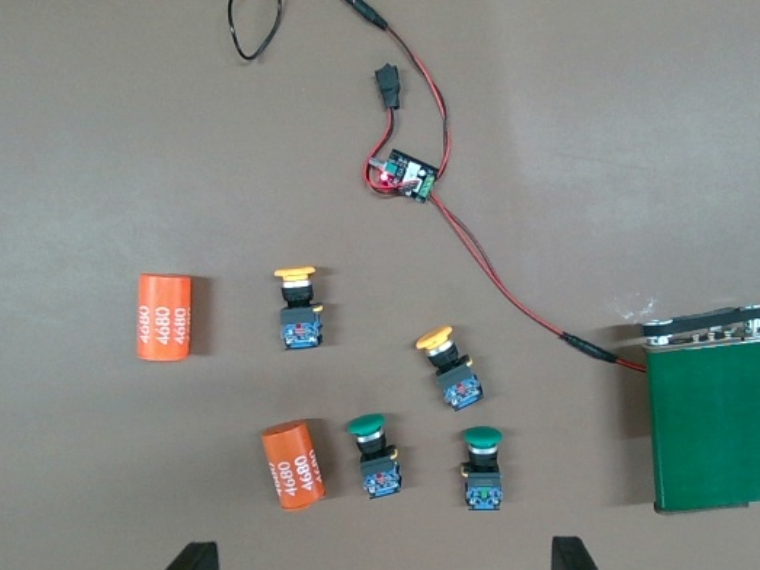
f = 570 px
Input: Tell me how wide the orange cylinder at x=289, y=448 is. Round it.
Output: Probably around 2 inches.
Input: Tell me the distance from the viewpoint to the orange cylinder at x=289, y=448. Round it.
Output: Estimated at 21 inches.
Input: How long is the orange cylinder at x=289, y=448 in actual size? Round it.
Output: It's about 3 inches long.
